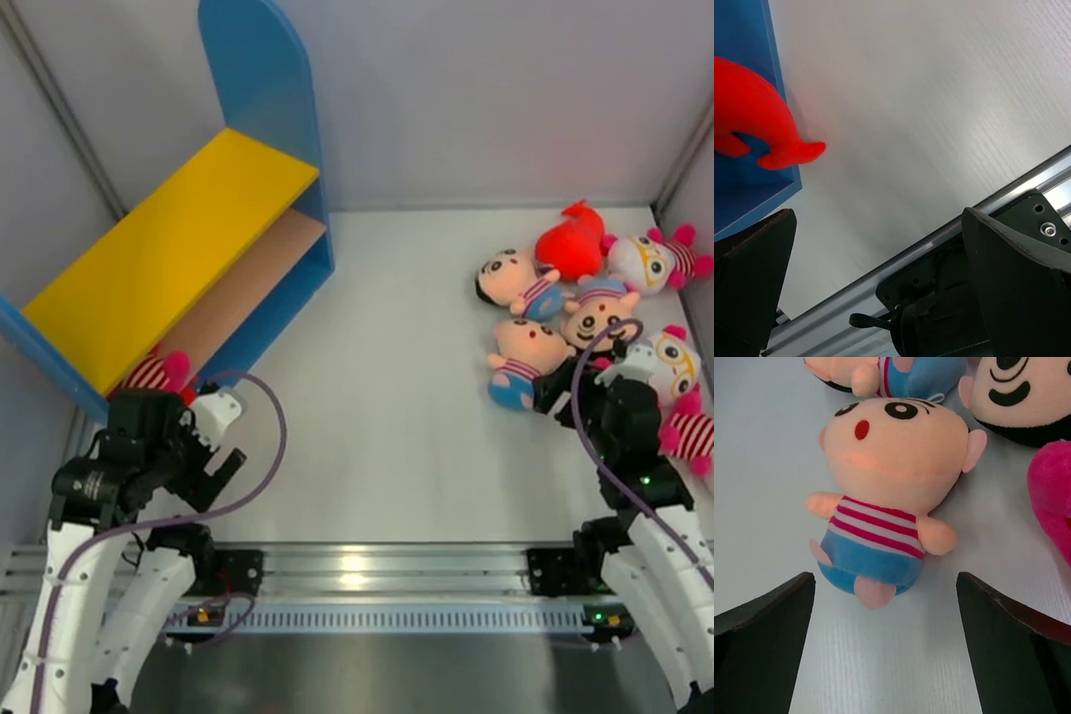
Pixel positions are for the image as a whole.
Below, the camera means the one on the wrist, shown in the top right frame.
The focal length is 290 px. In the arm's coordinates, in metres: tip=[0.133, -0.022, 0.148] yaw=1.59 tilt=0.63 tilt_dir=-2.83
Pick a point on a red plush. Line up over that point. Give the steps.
Red plush: at (727, 108)
Spot straight below the gripper: (908, 161)
Offset right in the image ≈ -0.136 m
Offset up in the image ≈ 0.053 m
Image right, in the arm's axes = (cos(yaw), sin(yaw)) = (cos(1.59), sin(1.59)) = (-0.019, 1.000)
Image up, in the arm's axes = (-sin(yaw), cos(yaw)) = (-1.000, -0.019)
Move = offset right * image right + offset up * image up = -0.136 * (-0.019, 1.000) + 0.053 * (-1.000, -0.019) = (-0.050, -0.137) m
New position = tip + move = (0.133, -0.022) + (-0.050, -0.137) = (0.083, -0.159) m
Length of the move = sqrt((-0.050)^2 + (-0.137)^2) = 0.146 m
Lined up before moving (within 0.02 m)? 0.146 >= 0.02, so no
